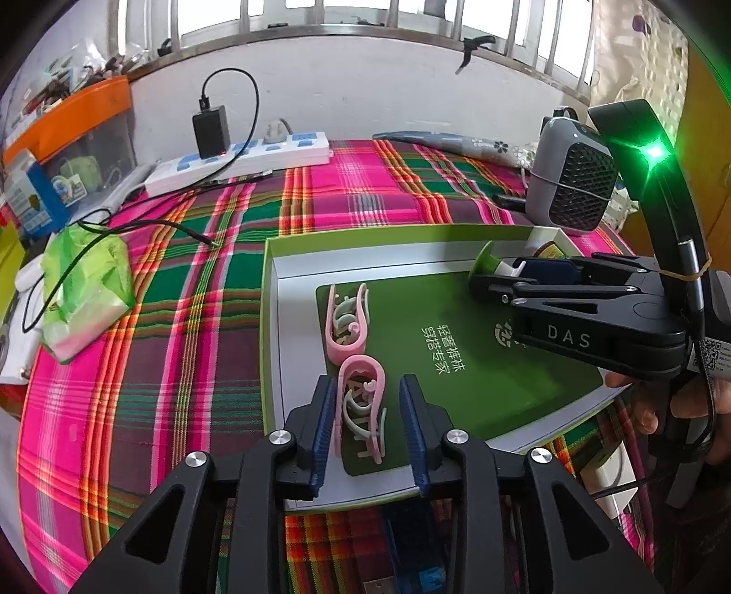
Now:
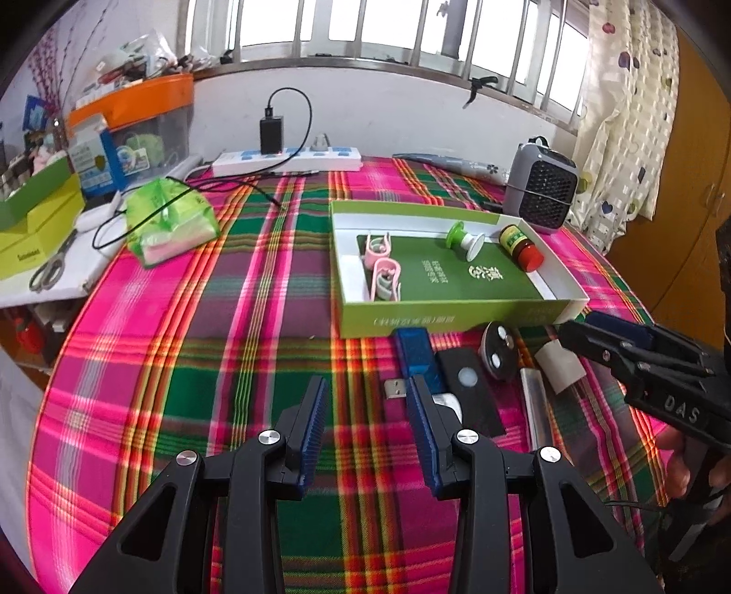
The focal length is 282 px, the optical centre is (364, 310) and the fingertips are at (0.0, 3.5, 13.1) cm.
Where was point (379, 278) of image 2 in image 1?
[348, 401]
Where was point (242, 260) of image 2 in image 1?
[157, 352]
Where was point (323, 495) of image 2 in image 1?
out of view
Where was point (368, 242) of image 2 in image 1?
[331, 306]
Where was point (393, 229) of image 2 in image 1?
[375, 267]
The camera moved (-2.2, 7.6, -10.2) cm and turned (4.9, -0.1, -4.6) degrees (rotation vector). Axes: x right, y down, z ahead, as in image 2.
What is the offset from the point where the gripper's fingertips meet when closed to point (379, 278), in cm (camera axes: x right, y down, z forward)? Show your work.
In image 1: (348, 401)
Lens distortion: small
With the camera's turn undone = (348, 401) rotated by (-4.9, 0.1, 4.6) degrees = (340, 427)
Shift in y = 427 − 278 = 149 px
Pixels from centre = 427 − 310 = 117 px
Depth = (focal length × move down − pixels from centre × move ahead) ÷ shift = (282 × 7.6 − 117 × (-10.2)) ÷ 149 = (2143.2 − (-1193.4)) ÷ 149 = 3336.6 ÷ 149 = 22.4 cm
Right of the camera = (x − centre x) × depth ÷ focal length = (379 − 364) × 22.4 ÷ 282 = 1.2 cm
Down from the camera = (y − centre y) × depth ÷ focal length = (278 − 310) × 22.4 ÷ 282 = -2.5 cm
From the fingertips = (right, down, depth) − fingertips = (1.2, -2.5, 22.4) − (0.0, 3.5, 13.1) = (1.2, -6.0, 9.3) cm
Between the fingers? no
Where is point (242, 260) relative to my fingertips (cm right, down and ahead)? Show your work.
In image 1: (157, 352)
Lens distortion: too large to triangulate
Depth by eye ≈ 24.4 cm
Right of the camera ≈ -11.4 cm
Down from the camera ≈ -4.7 cm
From the fingertips = (right, down, depth) − fingertips = (-11.4, -4.7, 24.4) − (0.0, 3.5, 13.1) = (-11.4, -8.2, 11.3) cm
Between the fingers? no
